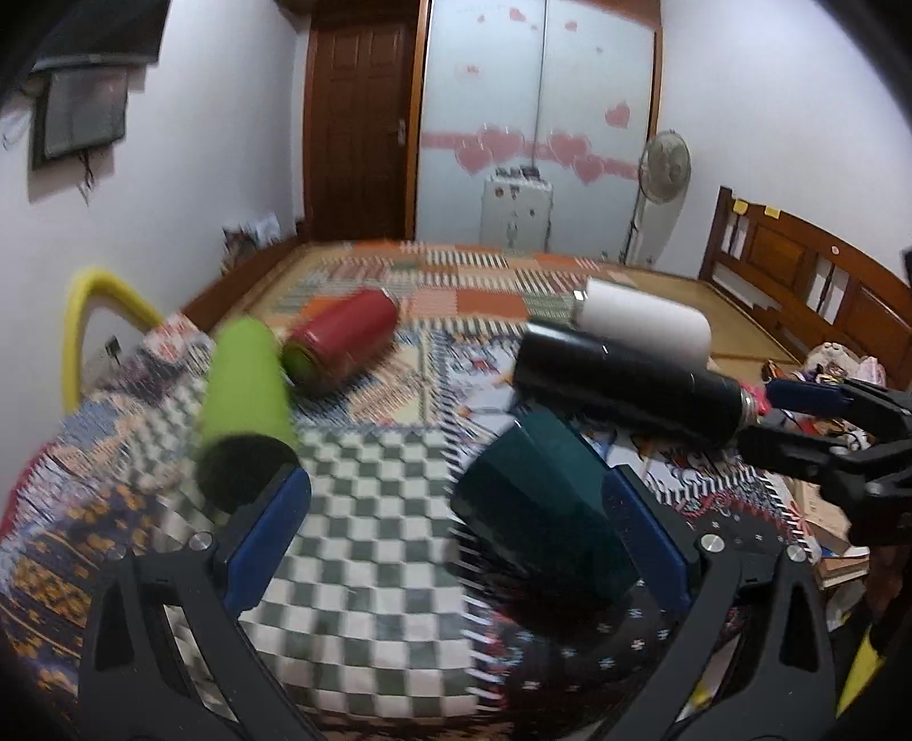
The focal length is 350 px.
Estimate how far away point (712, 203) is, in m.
1.293
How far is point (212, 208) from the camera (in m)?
1.329
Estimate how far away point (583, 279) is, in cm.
112.7
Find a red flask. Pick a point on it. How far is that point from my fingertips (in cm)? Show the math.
Where the fingertips would meet: pixel (456, 458), depth ≈ 13.1 cm
Red flask: pixel (330, 346), depth ≈ 24.9 cm
Ahead = object depth - fingertip depth = 24.9 - 13.1 = 11.8 cm
Right of the fingertips ≈ -9.4 cm
Down from the fingertips ≈ -5.0 cm
Distance = √(ahead² + right² + down²) = √(11.8² + (-9.4)² + (-5.0)²) = 15.9 cm
